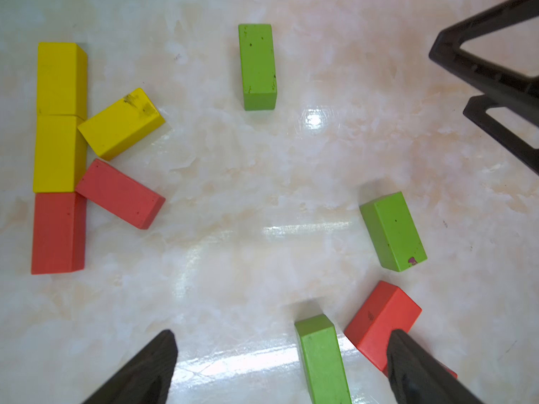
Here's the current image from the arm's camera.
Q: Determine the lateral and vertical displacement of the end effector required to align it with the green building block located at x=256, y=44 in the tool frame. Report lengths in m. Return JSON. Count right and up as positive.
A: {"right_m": -0.024, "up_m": 0.111}
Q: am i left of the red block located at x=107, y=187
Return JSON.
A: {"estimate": false}
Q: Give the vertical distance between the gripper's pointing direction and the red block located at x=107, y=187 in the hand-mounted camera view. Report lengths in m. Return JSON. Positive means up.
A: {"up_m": 0.012}
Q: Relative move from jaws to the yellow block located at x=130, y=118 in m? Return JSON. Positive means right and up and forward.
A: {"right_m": -0.131, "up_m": 0.058, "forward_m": 0.151}
